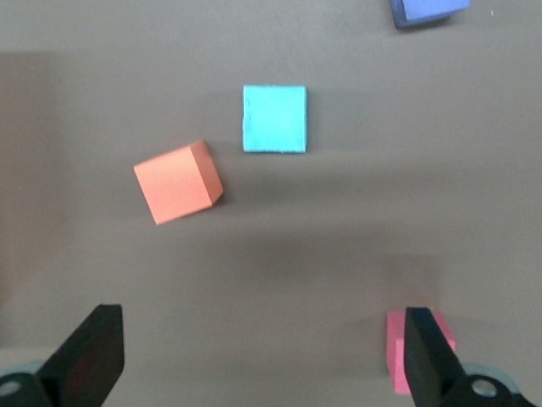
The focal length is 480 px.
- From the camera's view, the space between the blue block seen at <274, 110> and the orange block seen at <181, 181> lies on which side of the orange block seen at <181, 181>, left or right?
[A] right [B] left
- A
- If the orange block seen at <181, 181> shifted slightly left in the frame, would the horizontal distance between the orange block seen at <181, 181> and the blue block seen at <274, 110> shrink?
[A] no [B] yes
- A
